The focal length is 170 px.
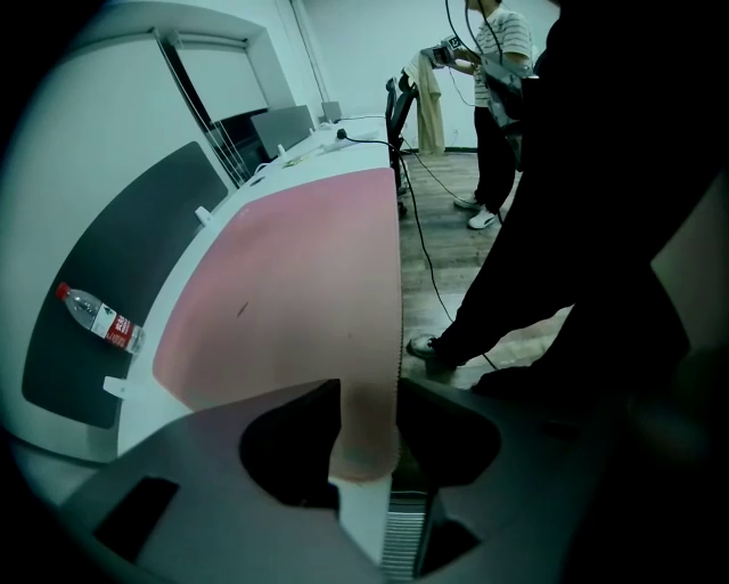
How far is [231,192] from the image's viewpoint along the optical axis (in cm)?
68.2

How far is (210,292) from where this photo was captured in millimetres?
218

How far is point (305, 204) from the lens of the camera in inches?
11.35

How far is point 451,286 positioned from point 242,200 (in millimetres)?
1110

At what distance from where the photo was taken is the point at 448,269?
1069mm

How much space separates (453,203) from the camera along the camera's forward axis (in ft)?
4.72

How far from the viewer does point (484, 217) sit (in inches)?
47.40

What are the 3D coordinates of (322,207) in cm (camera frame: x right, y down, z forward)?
(-7.3, -14.4, 26.9)

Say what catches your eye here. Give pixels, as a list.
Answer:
- water bottle [100,321]

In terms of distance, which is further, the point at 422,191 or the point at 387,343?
the point at 422,191

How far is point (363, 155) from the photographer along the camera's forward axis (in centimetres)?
40.3

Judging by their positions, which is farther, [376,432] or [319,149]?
[319,149]

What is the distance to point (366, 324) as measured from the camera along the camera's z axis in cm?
15.0

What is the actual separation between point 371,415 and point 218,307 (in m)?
0.24

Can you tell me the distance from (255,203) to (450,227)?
1.36 meters

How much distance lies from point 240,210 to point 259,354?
0.42 metres

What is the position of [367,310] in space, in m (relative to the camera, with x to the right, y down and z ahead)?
(0.001, 0.017, 0.156)

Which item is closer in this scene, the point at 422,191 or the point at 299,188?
the point at 299,188
